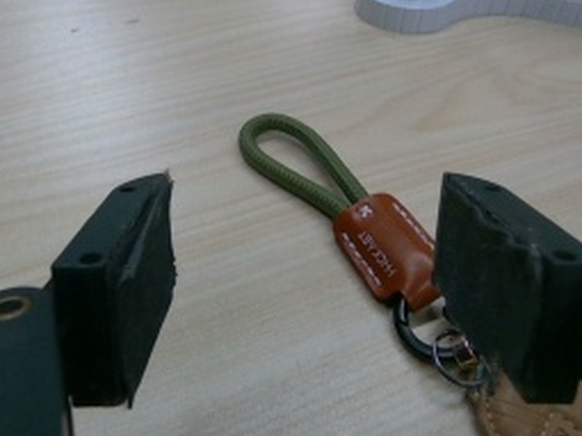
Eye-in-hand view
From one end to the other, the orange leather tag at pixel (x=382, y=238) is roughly 0.038 m.
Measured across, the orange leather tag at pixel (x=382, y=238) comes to 0.024 m.
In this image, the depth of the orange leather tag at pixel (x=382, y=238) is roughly 0.156 m.
